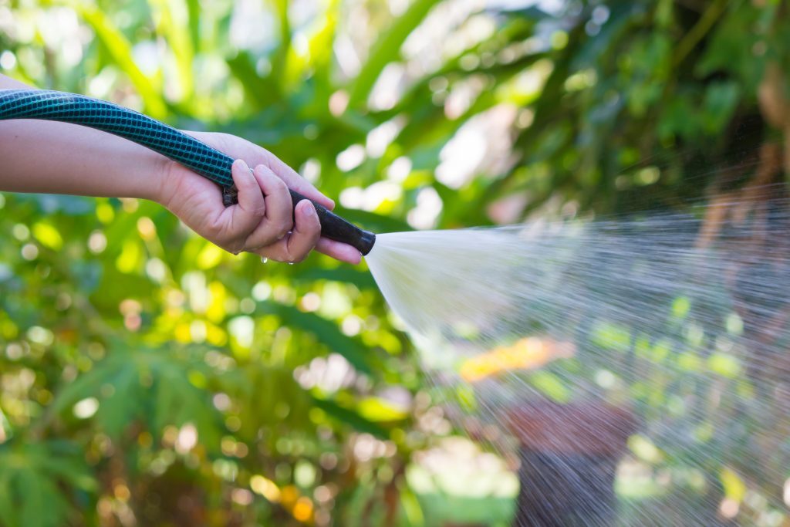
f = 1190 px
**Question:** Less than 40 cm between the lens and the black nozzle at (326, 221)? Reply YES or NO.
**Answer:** NO

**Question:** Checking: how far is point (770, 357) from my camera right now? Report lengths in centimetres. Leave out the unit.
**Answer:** 118.4

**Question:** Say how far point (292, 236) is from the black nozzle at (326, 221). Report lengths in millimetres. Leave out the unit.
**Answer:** 29

